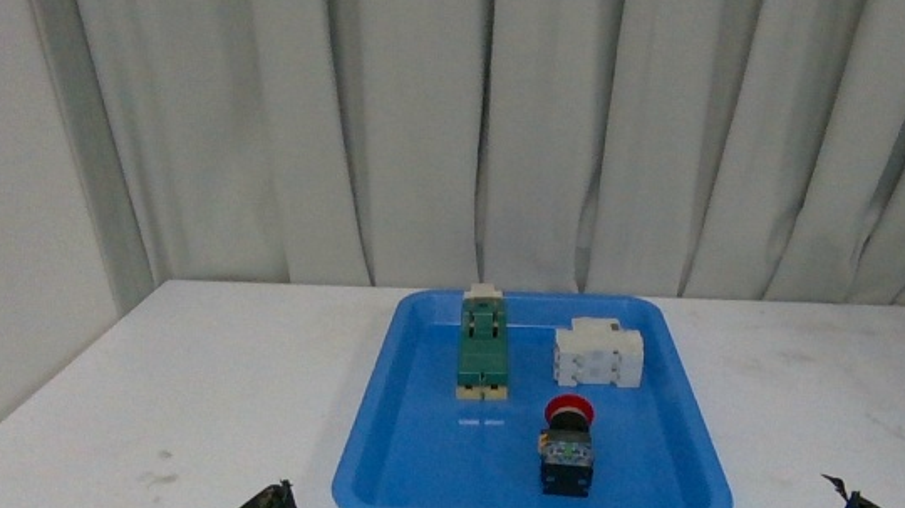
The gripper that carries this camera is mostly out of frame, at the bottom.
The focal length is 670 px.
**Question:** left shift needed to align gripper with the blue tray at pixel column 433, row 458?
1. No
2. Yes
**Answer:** 2

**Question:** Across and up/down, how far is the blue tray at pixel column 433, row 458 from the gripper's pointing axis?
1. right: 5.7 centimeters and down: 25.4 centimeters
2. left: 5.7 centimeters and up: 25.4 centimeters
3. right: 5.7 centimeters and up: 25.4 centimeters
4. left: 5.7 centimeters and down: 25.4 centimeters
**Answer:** 4

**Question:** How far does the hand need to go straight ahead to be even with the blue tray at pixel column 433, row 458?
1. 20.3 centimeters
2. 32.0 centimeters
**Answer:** 2

